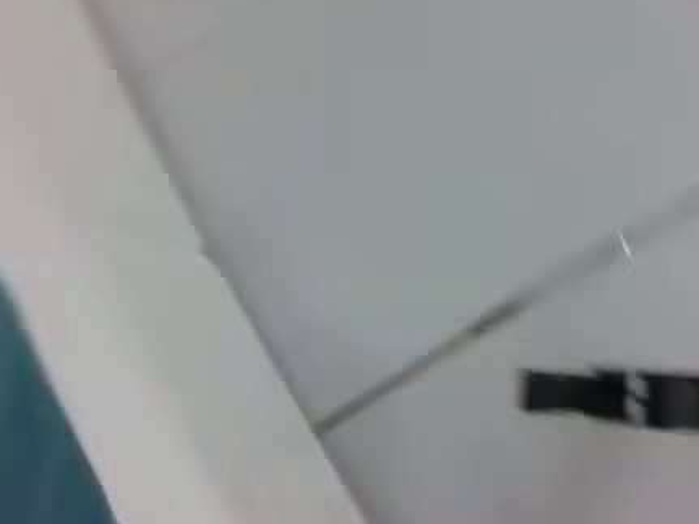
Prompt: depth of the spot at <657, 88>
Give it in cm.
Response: Roughly 79 centimeters.

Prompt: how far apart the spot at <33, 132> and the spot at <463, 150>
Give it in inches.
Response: About 14 inches, straight-line.

